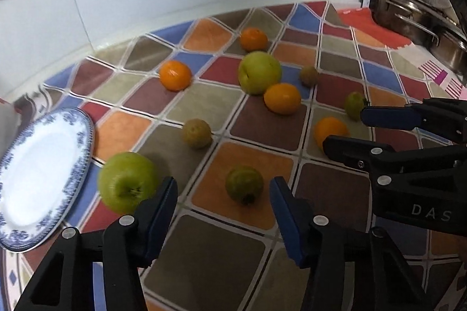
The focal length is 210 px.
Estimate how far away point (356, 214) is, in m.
0.134
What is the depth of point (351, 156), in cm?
11.3
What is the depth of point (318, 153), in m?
0.178
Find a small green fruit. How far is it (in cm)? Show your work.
Location: (244, 185)
Edge pixels: (227, 174), (261, 194)
Apparent size = sqrt((261 - 227)**2 + (194 - 174)**2) = 39 px
Actual size ~ 2.8 cm
Distance from the camera = focal length * actual size / apparent size = 210 * 2.8 / 39 = 15.1 cm
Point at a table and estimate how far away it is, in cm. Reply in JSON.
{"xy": [211, 263], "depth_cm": 12.4}
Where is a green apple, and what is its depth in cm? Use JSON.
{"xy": [127, 181], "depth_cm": 13.1}
